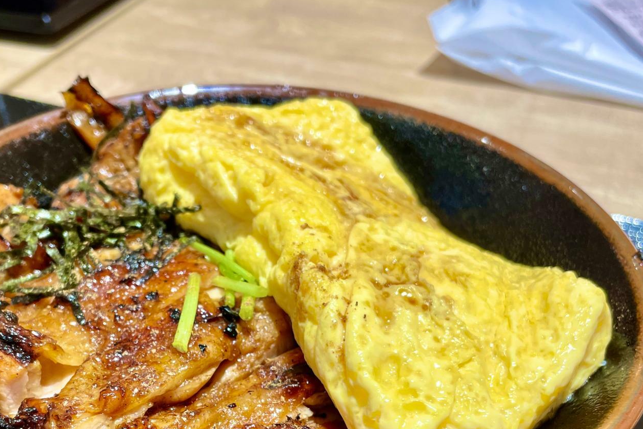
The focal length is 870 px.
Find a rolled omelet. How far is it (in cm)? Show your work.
Location: (381, 284)
Edges: (168, 112), (541, 420)
Size in the image = √((541 − 168)² + (420 − 112)²) = 484 px
Actual size ≈ 11.6 cm
Depth = focal length × actual size ÷ size in the image = 870 × 11.6 ÷ 484 = 20.9 cm
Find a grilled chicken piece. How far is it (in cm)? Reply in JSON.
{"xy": [136, 367], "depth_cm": 20.6}
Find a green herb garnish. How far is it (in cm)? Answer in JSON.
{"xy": [74, 240], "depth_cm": 23.8}
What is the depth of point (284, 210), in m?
0.216
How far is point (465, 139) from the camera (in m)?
0.271
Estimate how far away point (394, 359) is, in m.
0.192
